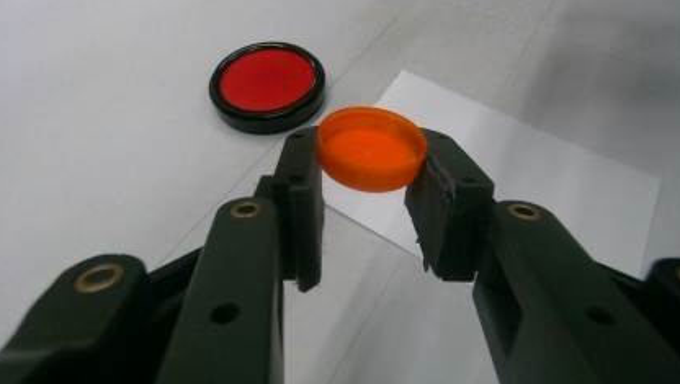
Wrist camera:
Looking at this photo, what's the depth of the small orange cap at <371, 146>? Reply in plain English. Somewhere near 8.4 centimetres.
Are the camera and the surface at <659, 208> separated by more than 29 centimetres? no
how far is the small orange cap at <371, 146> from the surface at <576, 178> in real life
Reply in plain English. About 15.3 centimetres.
